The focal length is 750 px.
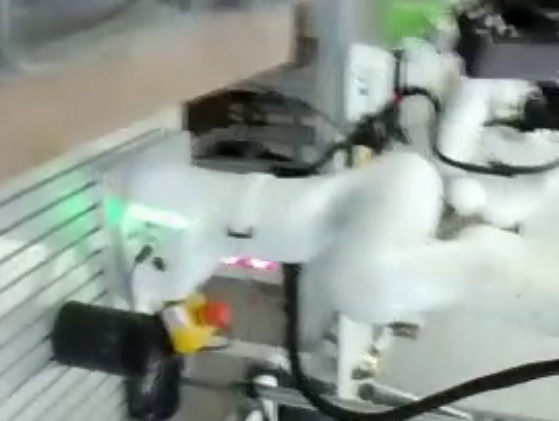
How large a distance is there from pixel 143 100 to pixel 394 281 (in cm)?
34.4

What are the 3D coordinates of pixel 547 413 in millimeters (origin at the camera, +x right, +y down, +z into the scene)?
(1539, 1147, 4003)

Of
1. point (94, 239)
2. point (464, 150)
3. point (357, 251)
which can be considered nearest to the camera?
point (357, 251)

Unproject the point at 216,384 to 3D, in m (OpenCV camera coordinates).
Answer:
(-0.111, 0.296, 1.262)

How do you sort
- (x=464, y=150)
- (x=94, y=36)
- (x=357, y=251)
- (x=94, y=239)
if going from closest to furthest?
1. (x=94, y=36)
2. (x=357, y=251)
3. (x=94, y=239)
4. (x=464, y=150)

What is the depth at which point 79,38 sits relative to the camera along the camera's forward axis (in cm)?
49.3

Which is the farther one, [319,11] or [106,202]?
[319,11]

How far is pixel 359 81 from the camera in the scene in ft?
6.82

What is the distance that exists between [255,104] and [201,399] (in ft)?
5.13

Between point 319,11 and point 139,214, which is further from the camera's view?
point 319,11

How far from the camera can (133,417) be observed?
107.3cm

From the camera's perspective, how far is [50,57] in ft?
1.50

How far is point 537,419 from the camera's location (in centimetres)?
403.3

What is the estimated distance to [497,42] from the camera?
37.3 cm

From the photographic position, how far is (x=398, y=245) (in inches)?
33.33

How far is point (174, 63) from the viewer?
0.79 m

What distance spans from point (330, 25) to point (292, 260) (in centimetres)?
120.4

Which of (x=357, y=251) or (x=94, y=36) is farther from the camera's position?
(x=357, y=251)

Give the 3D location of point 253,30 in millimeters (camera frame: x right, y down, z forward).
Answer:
(-36, -241, 985)

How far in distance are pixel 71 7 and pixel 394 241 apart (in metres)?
0.45

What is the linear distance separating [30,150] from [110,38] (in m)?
0.12

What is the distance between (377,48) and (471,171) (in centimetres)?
42.6

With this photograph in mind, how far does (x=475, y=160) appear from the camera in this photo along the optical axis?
2002mm
